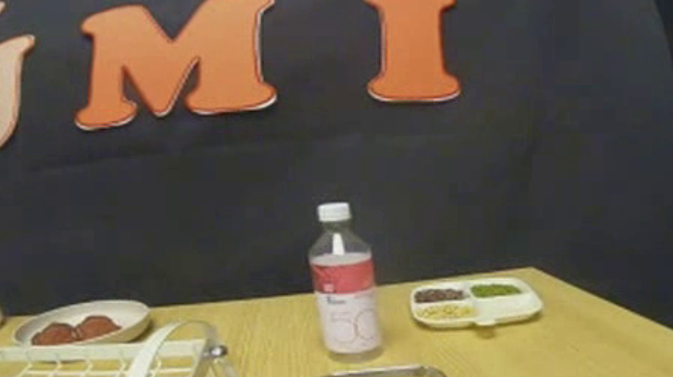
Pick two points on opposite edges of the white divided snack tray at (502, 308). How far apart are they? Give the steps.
True size ≈ 16.1 cm
Edges: (409, 305), (540, 298)
Size in the image = √((540 − 409)² + (305 − 298)²) = 131 px
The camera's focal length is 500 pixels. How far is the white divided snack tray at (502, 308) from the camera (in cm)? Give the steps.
Depth = focal length × true size ÷ size in the image = 500 × 16.1 ÷ 131 = 61.5 cm
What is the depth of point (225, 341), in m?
0.555
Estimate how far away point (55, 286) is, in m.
0.708
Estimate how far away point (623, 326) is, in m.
0.507
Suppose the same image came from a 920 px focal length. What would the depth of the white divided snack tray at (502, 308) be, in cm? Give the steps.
Depth = focal length × true size ÷ size in the image = 920 × 16.1 ÷ 131 = 113.1 cm
